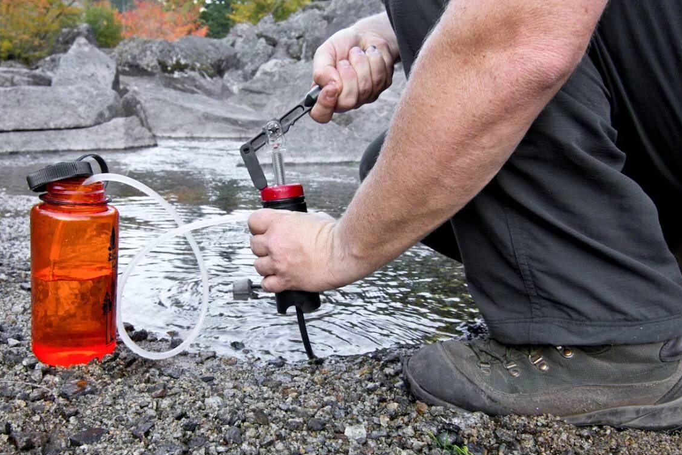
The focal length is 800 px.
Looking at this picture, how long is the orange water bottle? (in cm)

The object referred to as the orange water bottle is roughly 21.4 cm long.

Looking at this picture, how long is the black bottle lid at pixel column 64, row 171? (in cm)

The object referred to as the black bottle lid at pixel column 64, row 171 is roughly 7.9 cm long.

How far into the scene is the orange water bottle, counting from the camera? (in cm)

The orange water bottle appears at a camera distance of 84.6 cm.

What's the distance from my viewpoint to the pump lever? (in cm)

Seen from the camera, the pump lever lies at a depth of 91.7 cm.

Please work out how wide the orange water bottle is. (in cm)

The true width of the orange water bottle is 9.2 cm.

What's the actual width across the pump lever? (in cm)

From the image, the width of the pump lever is estimated at 2.3 cm.

